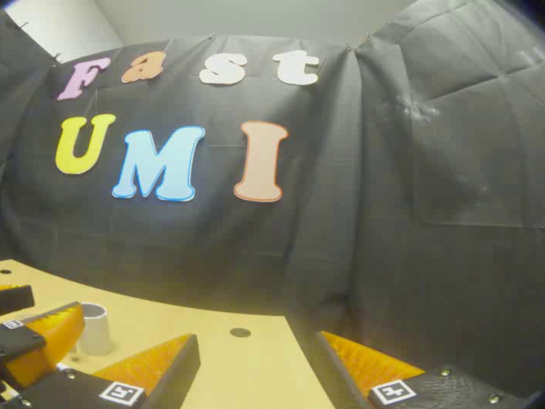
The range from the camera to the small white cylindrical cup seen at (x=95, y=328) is 29.5 cm.
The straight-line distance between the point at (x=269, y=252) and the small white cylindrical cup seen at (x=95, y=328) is 57.3 cm.
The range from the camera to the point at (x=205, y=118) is 84.6 cm.
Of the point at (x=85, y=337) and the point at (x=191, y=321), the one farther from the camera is the point at (x=191, y=321).
